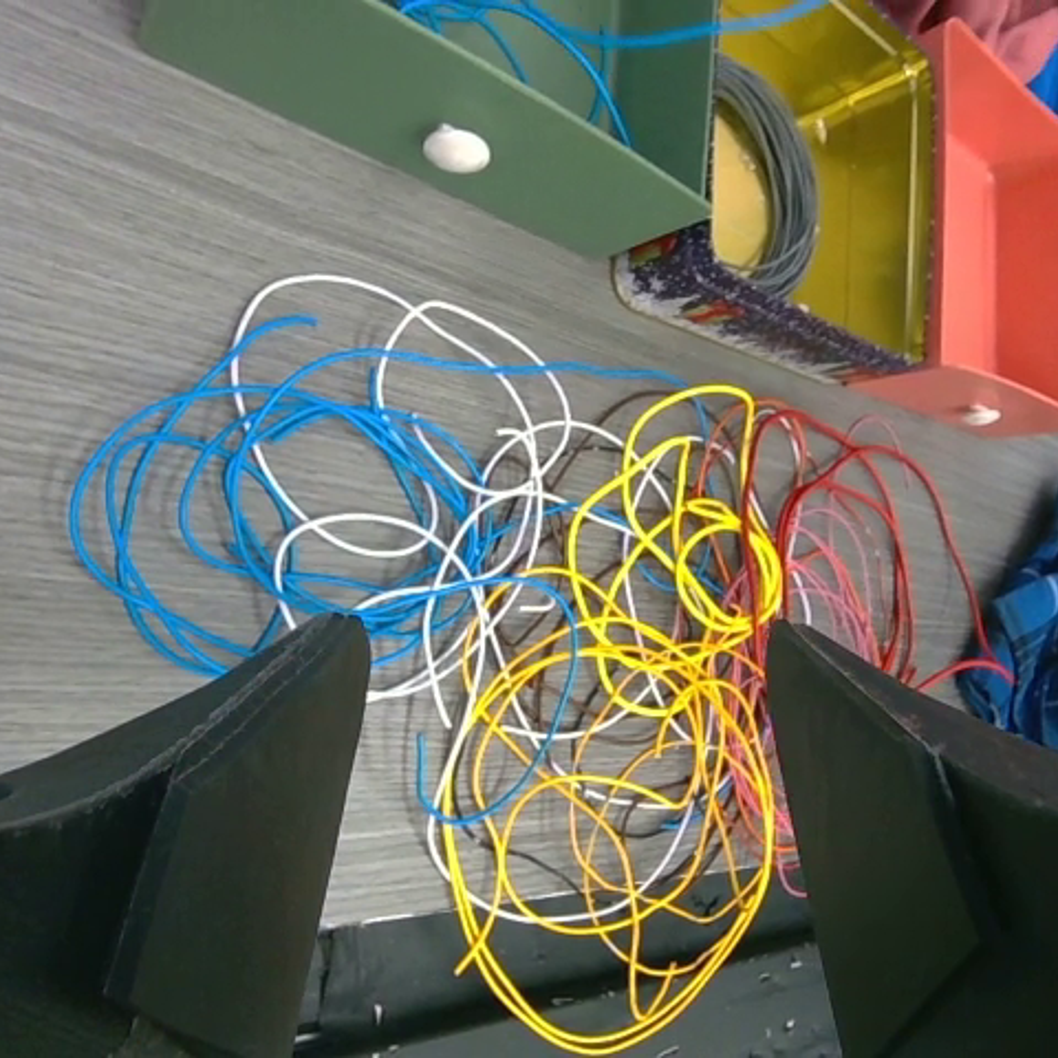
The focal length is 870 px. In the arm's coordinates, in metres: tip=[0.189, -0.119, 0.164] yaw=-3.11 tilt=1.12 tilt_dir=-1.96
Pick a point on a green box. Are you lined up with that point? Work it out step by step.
Green box: at (353, 71)
Where the gripper would land, going straight down: (249, 625)
Offset right in the image ≈ 0.008 m
Offset up in the image ≈ 0.161 m
Image right, in the arm's axes = (cos(yaw), sin(yaw)) = (cos(-3.11), sin(-3.11)) = (-1.000, -0.032)
Image up, in the arm's axes = (-sin(yaw), cos(yaw)) = (0.032, -1.000)
Move = offset right × image right + offset up × image up = 0.008 × (-1.000, -0.032) + 0.161 × (0.032, -1.000) = (-0.003, -0.161) m
Target = tip + move = (0.189, -0.119) + (-0.003, -0.161) = (0.186, -0.280) m
Length of the move = √((-0.003)² + (-0.161)²) = 0.161 m
Lined up (within 0.02 m)? 0.161 ≥ 0.02, so no
